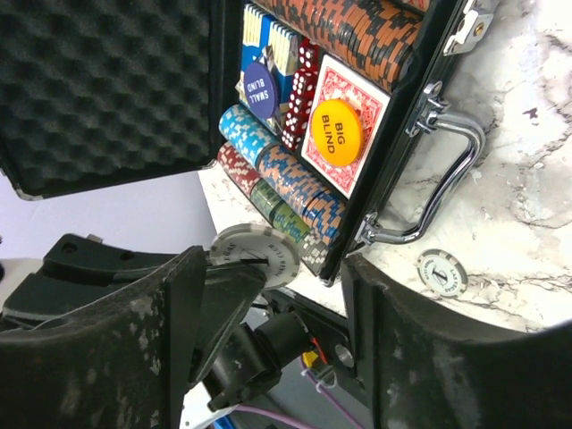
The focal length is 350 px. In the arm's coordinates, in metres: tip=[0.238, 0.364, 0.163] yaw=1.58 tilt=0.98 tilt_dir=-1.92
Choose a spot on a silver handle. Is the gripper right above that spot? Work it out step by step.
Silver handle: pixel (453, 122)
Going straight down, the gripper lands at: (283, 259)
Error right in the picture ~ -0.005 m (measured in the arm's xy plane; from this camera angle, the point appears right of the landing spot)
Error up in the picture ~ 0.035 m
Picture right, in the arm's axes = (cos(yaw), sin(yaw)) = (cos(1.58), sin(1.58)) = (-0.009, 1.000)
Picture up, in the arm's axes = (-sin(yaw), cos(yaw)) = (-1.000, -0.009)
Move = error right * picture right + error up * picture up = -0.005 * (-0.009, 1.000) + 0.035 * (-1.000, -0.009) = (-0.035, -0.005) m
New position = tip + move = (0.238, 0.364) + (-0.035, -0.005) = (0.203, 0.359) m
Distance to move = sqrt((-0.035)**2 + (-0.005)**2) = 0.035 m
Lined up (within 0.02 m)? 0.035 >= 0.02, so no
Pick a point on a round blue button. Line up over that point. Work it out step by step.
Round blue button: pixel (261, 88)
Going straight down, the gripper lands at: (283, 259)
Error right in the picture ~ -0.166 m
Error up in the picture ~ 0.028 m
Picture right, in the arm's axes = (cos(yaw), sin(yaw)) = (cos(1.58), sin(1.58)) = (-0.009, 1.000)
Picture up, in the arm's axes = (-sin(yaw), cos(yaw)) = (-1.000, -0.009)
Move = error right * picture right + error up * picture up = -0.166 * (-0.009, 1.000) + 0.028 * (-1.000, -0.009) = (-0.027, -0.166) m
New position = tip + move = (0.238, 0.364) + (-0.027, -0.166) = (0.211, 0.198) m
Distance to move = sqrt((-0.027)**2 + (-0.166)**2) = 0.168 m
Already lined up (within 0.02 m)? 0.168 >= 0.02, so no
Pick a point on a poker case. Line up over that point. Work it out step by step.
Poker case: pixel (118, 88)
Going straight down, the gripper lands at: (283, 259)
Error right in the picture ~ -0.274 m
Error up in the picture ~ 0.024 m
Picture right, in the arm's axes = (cos(yaw), sin(yaw)) = (cos(1.58), sin(1.58)) = (-0.009, 1.000)
Picture up, in the arm's axes = (-sin(yaw), cos(yaw)) = (-1.000, -0.009)
Move = error right * picture right + error up * picture up = -0.274 * (-0.009, 1.000) + 0.024 * (-1.000, -0.009) = (-0.022, -0.274) m
New position = tip + move = (0.238, 0.364) + (-0.022, -0.274) = (0.216, 0.090) m
Distance to move = sqrt((-0.022)**2 + (-0.274)**2) = 0.275 m
Already lined up (within 0.02 m)? 0.275 >= 0.02, so no
